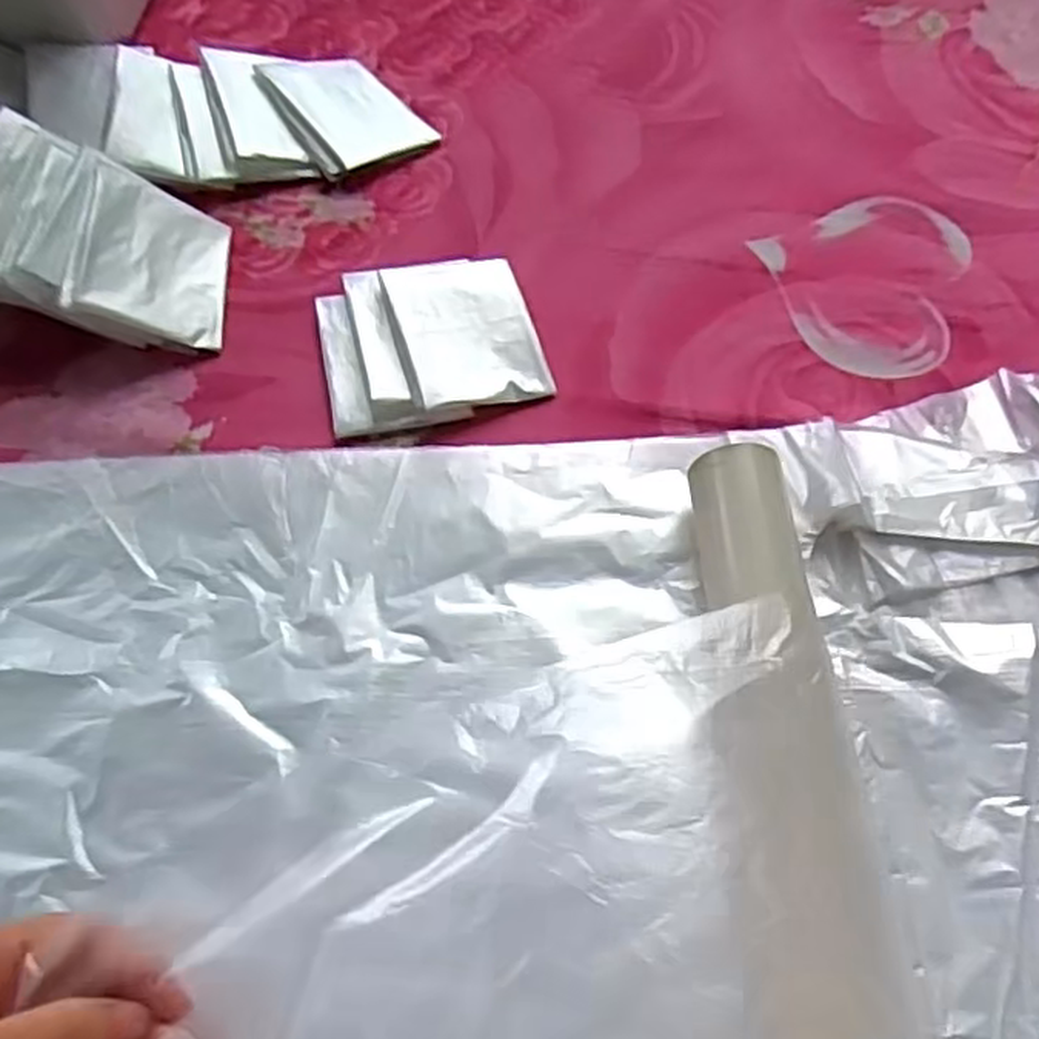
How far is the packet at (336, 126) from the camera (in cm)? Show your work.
Edge pixels: (255, 66), (440, 140)
Physical span ≈ 11.2 cm
Apparent span = √((440 - 255)² + (140 - 66)²) = 199 px
Focal length ≈ 870 px
Depth = focal length × physical span / apparent span = 870 × 11.2 / 199 = 49.0 cm
